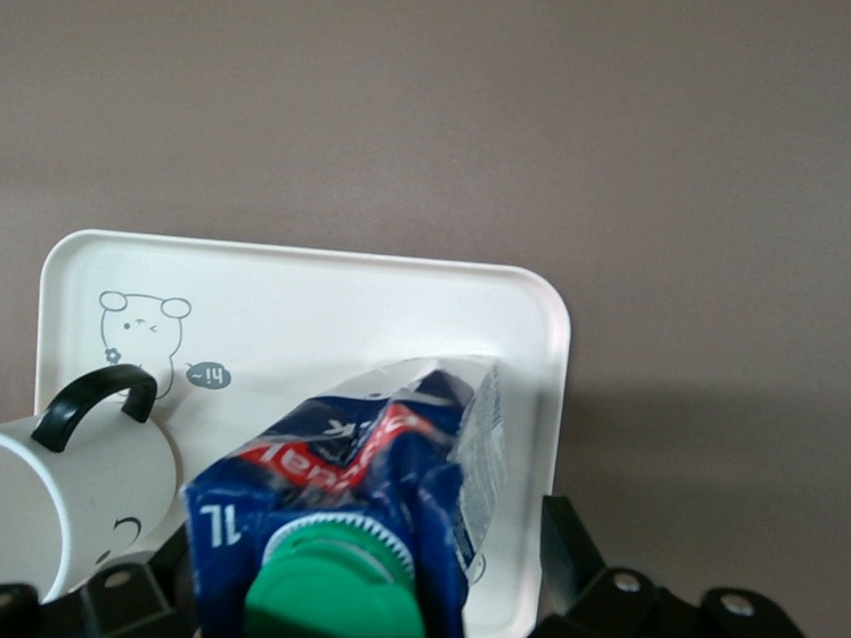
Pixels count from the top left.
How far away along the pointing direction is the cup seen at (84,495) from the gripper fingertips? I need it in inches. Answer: Roughly 2.7 inches.
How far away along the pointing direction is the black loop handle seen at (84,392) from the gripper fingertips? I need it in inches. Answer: Roughly 3.2 inches.
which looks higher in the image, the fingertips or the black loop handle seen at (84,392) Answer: The black loop handle seen at (84,392).
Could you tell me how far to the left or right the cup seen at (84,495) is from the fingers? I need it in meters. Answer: Left: 0.146 meters.
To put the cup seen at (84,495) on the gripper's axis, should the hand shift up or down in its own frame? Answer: Down.
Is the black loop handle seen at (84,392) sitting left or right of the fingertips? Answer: Left.
